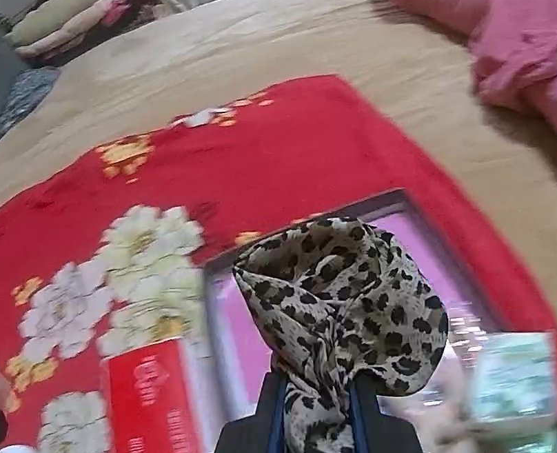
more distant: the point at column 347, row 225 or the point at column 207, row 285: the point at column 207, row 285
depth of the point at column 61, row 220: 62.8 centimetres
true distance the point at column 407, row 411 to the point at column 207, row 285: 23.6 centimetres
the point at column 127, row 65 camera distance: 121.4 centimetres
